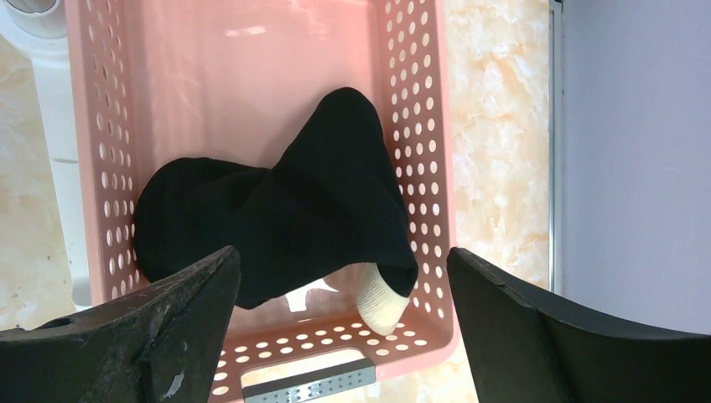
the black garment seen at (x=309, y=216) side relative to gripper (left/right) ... left
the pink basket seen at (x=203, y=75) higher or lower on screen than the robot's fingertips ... higher
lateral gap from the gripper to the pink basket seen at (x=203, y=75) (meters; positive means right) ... -0.107
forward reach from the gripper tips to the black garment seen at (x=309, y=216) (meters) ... 0.053
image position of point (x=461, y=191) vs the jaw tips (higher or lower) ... higher
